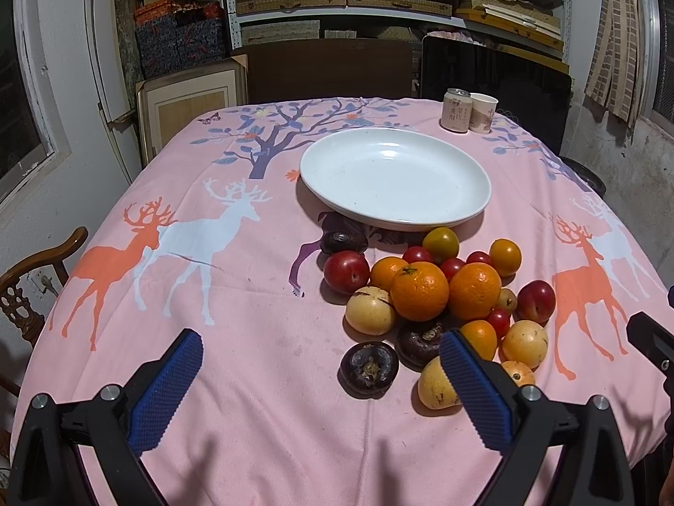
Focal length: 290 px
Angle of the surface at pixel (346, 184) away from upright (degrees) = 88 degrees
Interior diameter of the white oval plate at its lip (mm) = 248 mm
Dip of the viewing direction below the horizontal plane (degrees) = 44 degrees
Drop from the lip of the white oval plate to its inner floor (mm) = 29 mm
